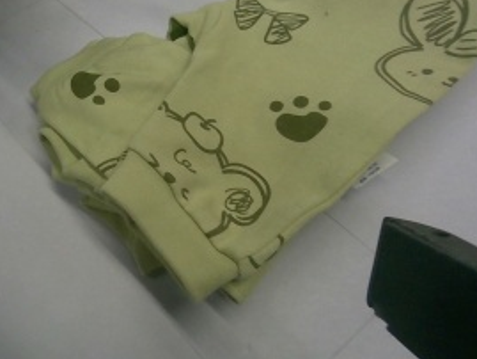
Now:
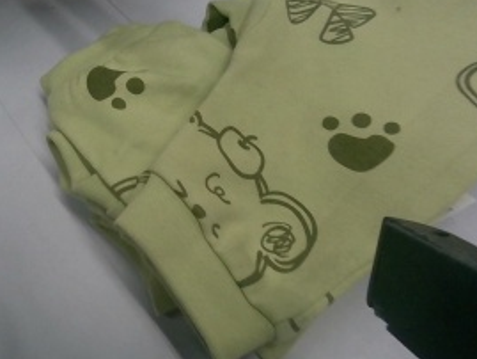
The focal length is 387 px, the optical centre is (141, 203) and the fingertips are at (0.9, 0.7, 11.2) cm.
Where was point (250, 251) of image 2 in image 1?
[216, 210]
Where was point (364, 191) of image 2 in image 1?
[306, 156]
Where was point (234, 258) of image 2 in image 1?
[202, 215]
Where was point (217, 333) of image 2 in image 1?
[190, 272]
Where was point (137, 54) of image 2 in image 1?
[112, 60]
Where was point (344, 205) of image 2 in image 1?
[291, 169]
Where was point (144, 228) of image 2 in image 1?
[125, 192]
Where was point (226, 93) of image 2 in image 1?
[187, 86]
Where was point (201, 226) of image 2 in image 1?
[172, 190]
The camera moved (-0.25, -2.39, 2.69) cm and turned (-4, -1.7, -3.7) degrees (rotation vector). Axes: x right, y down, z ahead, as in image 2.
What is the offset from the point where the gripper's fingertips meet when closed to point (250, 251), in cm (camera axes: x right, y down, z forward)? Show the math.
Same point in image 1: (216, 210)
Lens distortion: small
With the camera's turn undone = (216, 210) rotated by (4, 1.7, 3.7) degrees = (228, 188)
Disparity in y = 188 - 251 = -63 px
Pixels from centre = 188 - 203 = -15 px
Depth = (focal length * move down - pixels from centre * move ahead) / disparity = (387 * (-2.39) - (-15) * 2.69) / (-63) = (-924.93 - (-40.35)) / (-63) = -884.58 / (-63) = 14.0 cm
Right of the camera = (x - centre x) * depth / focal length = (250 - 141) * 14.0 / 387 = 3.9 cm
Down from the camera = (y - centre y) * depth / focal length = (251 - 203) * 14.0 / 387 = 1.7 cm
From the fingertips = (right, down, depth) - fingertips = (3.9, 1.7, 14.0) - (0.9, 0.7, 11.2) = (3.0, 1.0, 2.8) cm
Would the fingertips close on that exact spot? no
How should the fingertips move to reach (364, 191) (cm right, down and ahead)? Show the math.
Same point in image 1: (306, 156)
Lens distortion: small
With the camera's turn undone = (306, 156) rotated by (4, 1.7, 3.7) degrees = (325, 139)
Disparity in y = 139 - 191 = -52 px
Pixels from centre = 139 - 203 = -64 px
Depth = (focal length * move down - pixels from centre * move ahead) / disparity = (387 * (-2.39) - (-64) * 2.69) / (-52) = (-924.93 - (-172.16)) / (-52) = -752.77 / (-52) = 14.5 cm
Right of the camera = (x - centre x) * depth / focal length = (364 - 141) * 14.5 / 387 = 8.4 cm
Down from the camera = (y - centre y) * depth / focal length = (191 - 203) * 14.5 / 387 = -0.4 cm
From the fingertips = (right, down, depth) - fingertips = (8.4, -0.4, 14.5) - (0.9, 0.7, 11.2) = (7.5, -1.1, 3.3) cm
Would the fingertips close on that exact spot? no
